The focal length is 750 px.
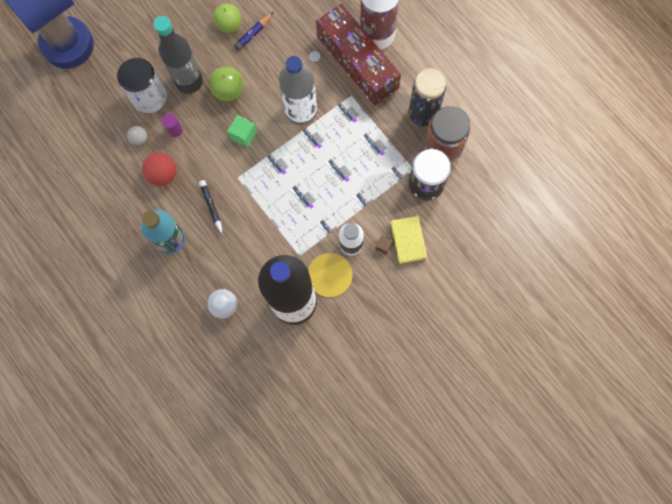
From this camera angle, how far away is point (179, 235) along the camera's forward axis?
1.467 metres

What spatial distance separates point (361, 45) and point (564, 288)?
641mm

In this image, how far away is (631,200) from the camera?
1.515m

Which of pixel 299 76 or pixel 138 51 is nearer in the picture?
pixel 299 76

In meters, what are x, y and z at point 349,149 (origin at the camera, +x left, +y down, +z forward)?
(-0.029, -0.214, 1.553)

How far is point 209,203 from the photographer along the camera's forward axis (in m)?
1.518

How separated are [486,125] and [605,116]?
0.253 meters

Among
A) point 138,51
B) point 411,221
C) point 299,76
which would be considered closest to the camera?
point 299,76

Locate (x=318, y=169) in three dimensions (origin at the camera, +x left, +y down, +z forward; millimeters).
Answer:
(36, -171, 1544)

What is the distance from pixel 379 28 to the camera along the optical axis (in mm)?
1518

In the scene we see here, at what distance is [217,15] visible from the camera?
5.163 feet

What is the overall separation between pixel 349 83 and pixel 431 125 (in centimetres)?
24.6

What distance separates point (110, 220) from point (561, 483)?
40.34 inches

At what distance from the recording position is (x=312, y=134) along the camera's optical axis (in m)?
1.562

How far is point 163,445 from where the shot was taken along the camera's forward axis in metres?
1.424

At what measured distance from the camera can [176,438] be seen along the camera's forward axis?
1427 millimetres

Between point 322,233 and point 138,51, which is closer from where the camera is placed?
point 322,233
